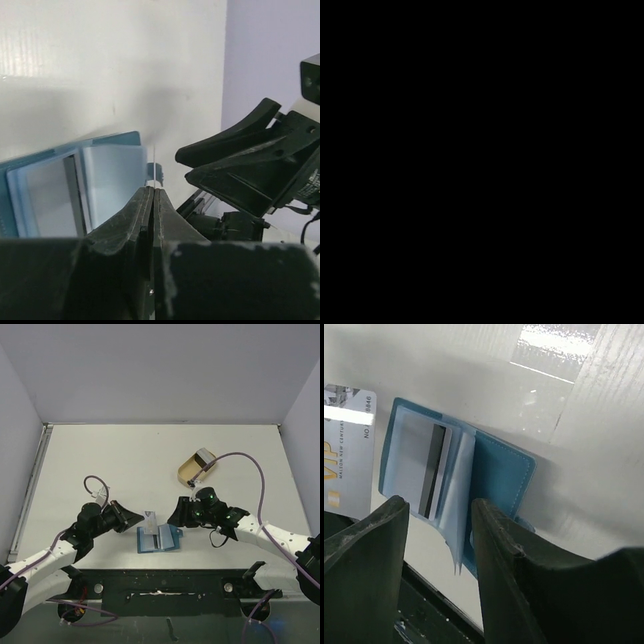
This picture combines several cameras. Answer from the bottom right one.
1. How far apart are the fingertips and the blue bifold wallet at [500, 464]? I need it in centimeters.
8.0
